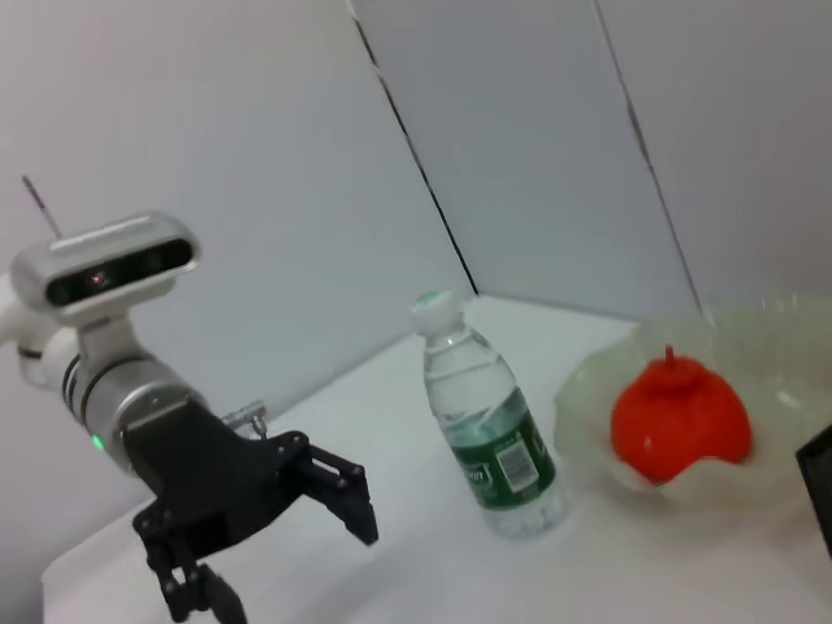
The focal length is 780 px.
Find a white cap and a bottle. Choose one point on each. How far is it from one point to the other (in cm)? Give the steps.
White cap: at (437, 311), depth ≈ 49.3 cm
Bottle: at (477, 402), depth ≈ 50.5 cm
Difference across the image ≈ 6.4 cm
Depth difference = 50.5 − 49.3 = 1.2 cm
Distance = √(difference across the image² + depth difference²) = √(6.4² + 1.2²) = 6.5 cm
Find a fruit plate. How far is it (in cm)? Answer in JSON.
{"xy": [770, 347], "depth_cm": 57.4}
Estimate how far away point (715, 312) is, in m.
0.615
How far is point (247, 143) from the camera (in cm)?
89.7
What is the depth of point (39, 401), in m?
0.848
